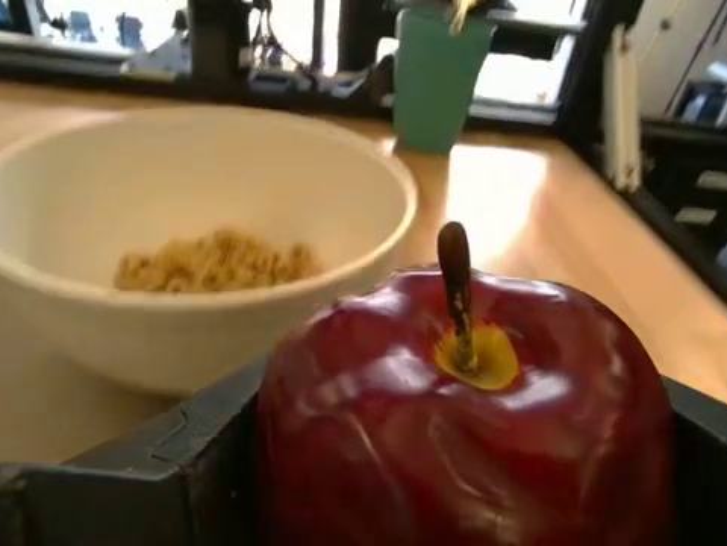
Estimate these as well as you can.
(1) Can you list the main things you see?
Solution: I see a shiny red apple, a white bowl with small tan pieces in it, a green container and a light wood-coloured table.
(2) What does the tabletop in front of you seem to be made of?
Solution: It seems to be made of wood or a wood-look laminate.
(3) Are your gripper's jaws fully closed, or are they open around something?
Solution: Open around something.
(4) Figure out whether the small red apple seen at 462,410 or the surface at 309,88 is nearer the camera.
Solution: The small red apple seen at 462,410.
